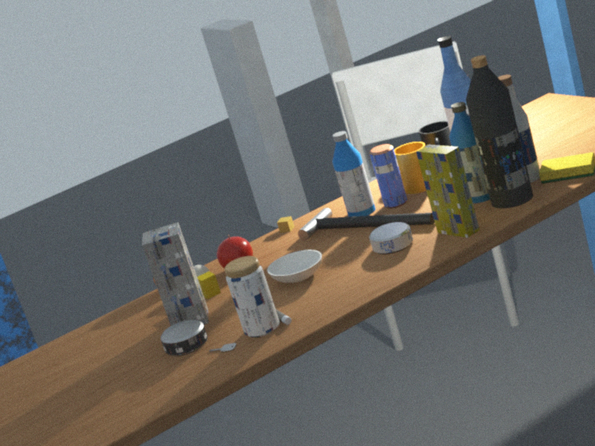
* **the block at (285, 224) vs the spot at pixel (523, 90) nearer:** block at (285, 224)
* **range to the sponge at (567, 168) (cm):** 256
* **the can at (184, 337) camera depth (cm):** 230
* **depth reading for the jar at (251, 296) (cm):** 225
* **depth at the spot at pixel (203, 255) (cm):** 534
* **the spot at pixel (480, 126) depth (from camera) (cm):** 247
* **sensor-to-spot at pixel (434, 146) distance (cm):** 244
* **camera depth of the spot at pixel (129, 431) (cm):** 209
